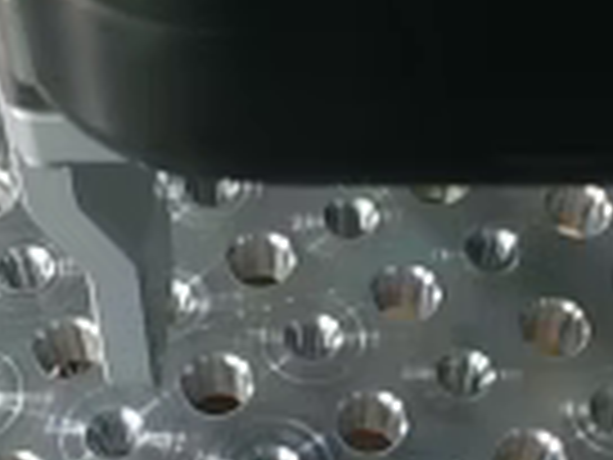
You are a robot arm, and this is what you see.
[request] How far away from the viewer does the spot at pixel (475, 403) sit in millimeters? Use a full sentence.
[reply] The camera is separated from the spot at pixel (475, 403) by 174 millimetres.
[request] Less than 88 millimetres from the camera: is that where the spot at pixel (326, 345) is? Answer yes or no.
[reply] No
[request] Need depth of the spot at pixel (574, 448) from the camera. Use millimeters. Use a full sentence.
[reply] The range from the camera to the spot at pixel (574, 448) is 170 millimetres.
[request] What depth would a depth sensor at the camera report for the spot at pixel (547, 430) in millimeters? Use a full sentence.
[reply] Along the camera's viewing axis, the spot at pixel (547, 430) is 172 millimetres out.
[request] What depth would a depth sensor at the camera report for the spot at pixel (2, 304) in millimeters? Use a full sentence.
[reply] The distance from the camera to the spot at pixel (2, 304) is 182 millimetres.
